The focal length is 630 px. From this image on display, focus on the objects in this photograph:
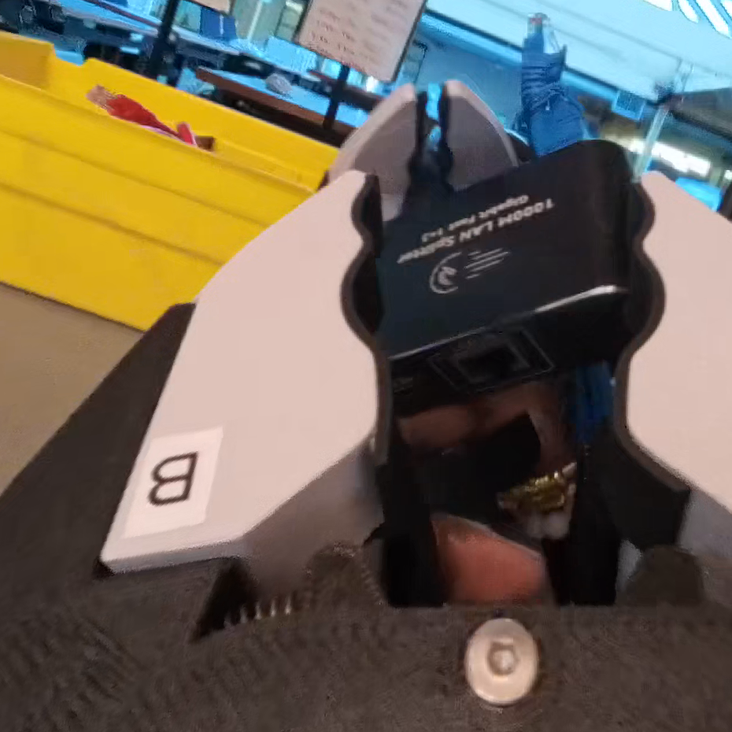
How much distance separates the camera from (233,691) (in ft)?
0.190

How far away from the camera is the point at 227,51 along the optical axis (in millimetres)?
4690

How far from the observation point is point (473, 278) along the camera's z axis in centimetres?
13.6

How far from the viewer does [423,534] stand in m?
0.159

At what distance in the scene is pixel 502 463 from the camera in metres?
0.227

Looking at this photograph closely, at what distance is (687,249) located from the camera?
0.091m

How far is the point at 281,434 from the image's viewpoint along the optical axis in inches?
3.13

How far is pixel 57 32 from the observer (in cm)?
301.8
